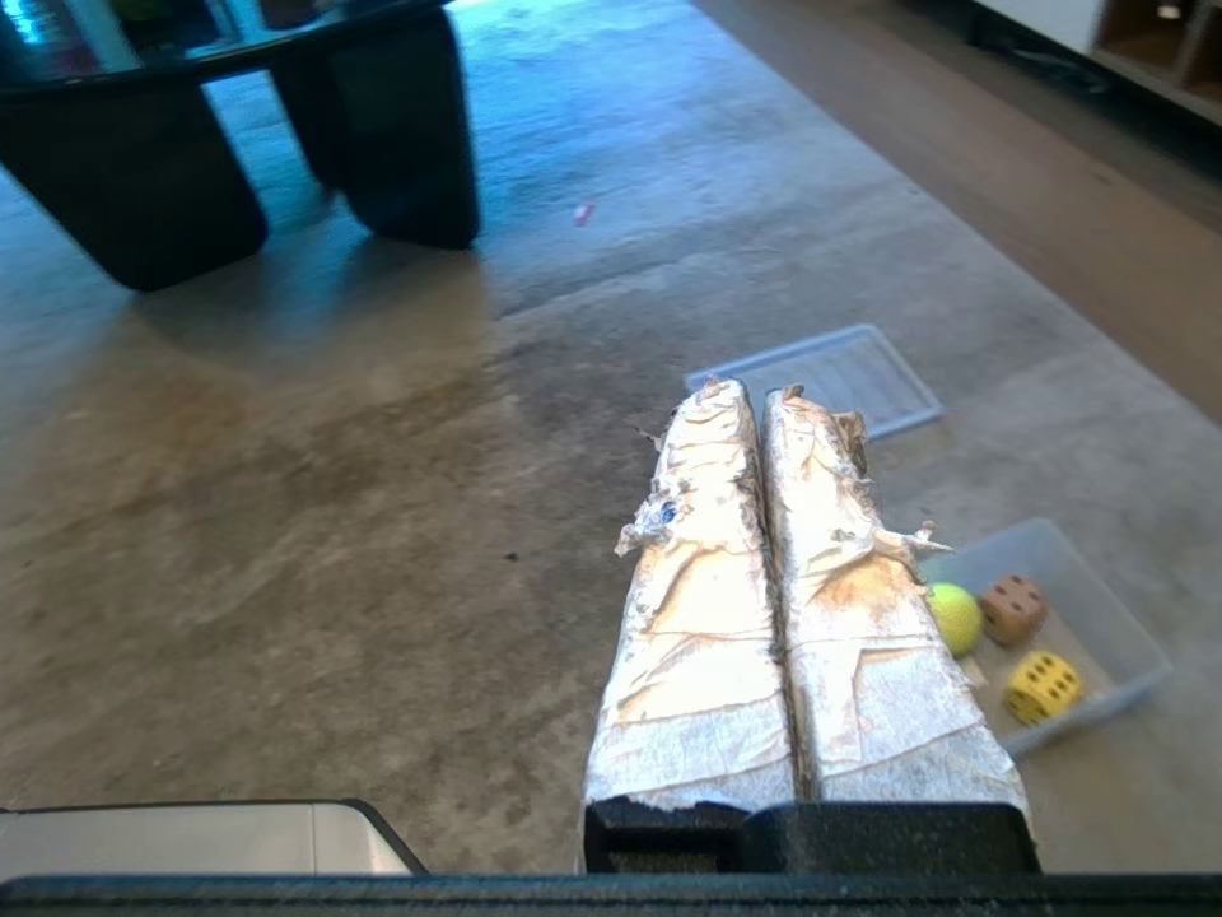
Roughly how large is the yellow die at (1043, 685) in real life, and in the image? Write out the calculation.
Real span ~ 6.5 cm
Edges: (1015, 714), (1067, 662)
Span in pixels = sqrt((1067 - 1015)**2 + (714 - 662)**2) = 74 px
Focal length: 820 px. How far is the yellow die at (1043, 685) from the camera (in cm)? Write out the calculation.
Distance from the camera = focal length * real span / span in pixels = 820 * 6.5 / 74 = 72.0 cm
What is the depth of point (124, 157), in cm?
113.4
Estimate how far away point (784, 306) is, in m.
1.162
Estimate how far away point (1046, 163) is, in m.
1.389
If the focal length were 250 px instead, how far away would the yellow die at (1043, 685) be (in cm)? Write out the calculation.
Distance from the camera = focal length * real span / span in pixels = 250 * 6.5 / 74 = 22.0 cm
